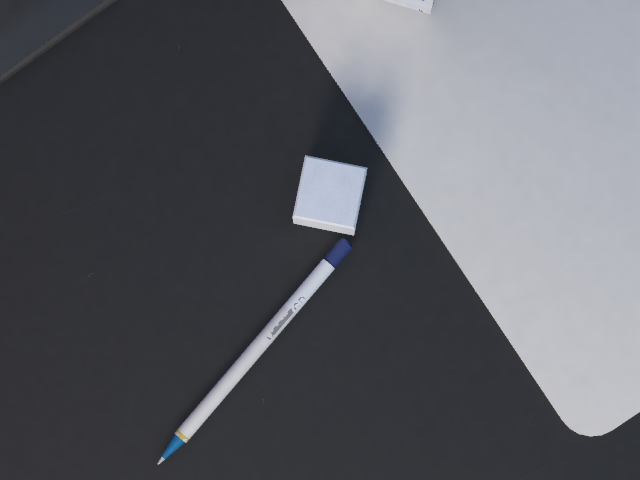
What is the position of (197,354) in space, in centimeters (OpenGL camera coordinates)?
(-5.6, -5.2, -88.8)

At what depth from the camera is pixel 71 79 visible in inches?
35.44

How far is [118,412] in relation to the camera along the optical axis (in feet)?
2.904

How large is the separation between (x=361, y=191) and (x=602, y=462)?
0.165 meters

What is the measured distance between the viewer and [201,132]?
89.8 centimetres

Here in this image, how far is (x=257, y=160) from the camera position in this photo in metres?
0.896

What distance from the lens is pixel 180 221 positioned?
0.894m

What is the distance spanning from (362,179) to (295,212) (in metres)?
0.033

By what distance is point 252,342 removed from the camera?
883 millimetres

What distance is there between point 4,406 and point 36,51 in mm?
163

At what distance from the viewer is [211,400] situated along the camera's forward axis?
87.8cm

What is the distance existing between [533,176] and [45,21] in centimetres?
23.5

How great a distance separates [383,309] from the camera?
88.9 centimetres

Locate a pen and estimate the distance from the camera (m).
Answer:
[258,346], 0.881 m

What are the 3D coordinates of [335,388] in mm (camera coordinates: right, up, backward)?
(7, -68, -886)
